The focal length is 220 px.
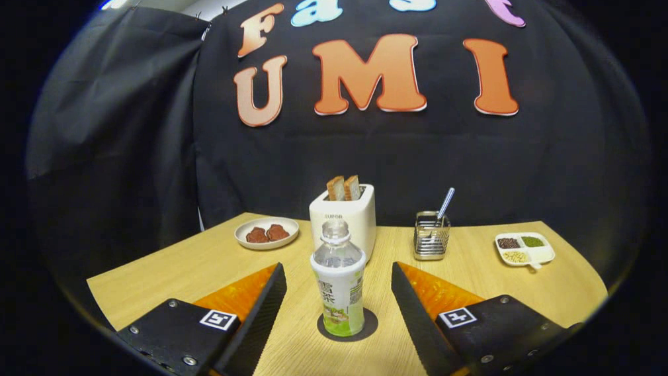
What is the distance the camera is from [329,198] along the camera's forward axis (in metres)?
0.497

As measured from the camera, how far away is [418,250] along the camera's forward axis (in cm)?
42.2

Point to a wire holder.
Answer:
[430,236]

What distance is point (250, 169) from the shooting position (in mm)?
822

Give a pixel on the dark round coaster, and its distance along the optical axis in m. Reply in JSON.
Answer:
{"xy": [366, 329], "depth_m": 0.245}

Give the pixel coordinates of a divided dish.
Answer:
(524,248)

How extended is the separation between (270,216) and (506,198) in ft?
2.746

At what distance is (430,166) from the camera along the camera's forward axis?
55.2cm

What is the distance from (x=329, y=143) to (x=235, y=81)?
0.564m

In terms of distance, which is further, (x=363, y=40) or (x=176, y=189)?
(x=176, y=189)

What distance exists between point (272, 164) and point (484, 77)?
2.556ft

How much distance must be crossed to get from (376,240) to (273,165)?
1.549 ft

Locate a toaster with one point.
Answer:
(343,220)

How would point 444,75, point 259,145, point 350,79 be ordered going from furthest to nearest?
1. point 259,145
2. point 350,79
3. point 444,75

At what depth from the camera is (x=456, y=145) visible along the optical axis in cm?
51.0

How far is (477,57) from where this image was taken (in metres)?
0.408

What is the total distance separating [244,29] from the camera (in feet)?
2.327

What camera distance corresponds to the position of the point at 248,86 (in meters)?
0.739

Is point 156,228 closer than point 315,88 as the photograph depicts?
No

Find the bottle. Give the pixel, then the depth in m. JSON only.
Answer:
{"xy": [338, 289], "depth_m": 0.191}

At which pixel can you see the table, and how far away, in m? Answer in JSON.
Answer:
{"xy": [174, 269], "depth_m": 0.383}

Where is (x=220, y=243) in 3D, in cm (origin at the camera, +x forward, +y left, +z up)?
(54.3, 32.4, -18.6)

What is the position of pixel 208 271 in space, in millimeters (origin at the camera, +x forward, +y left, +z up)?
(407, 291, -224)
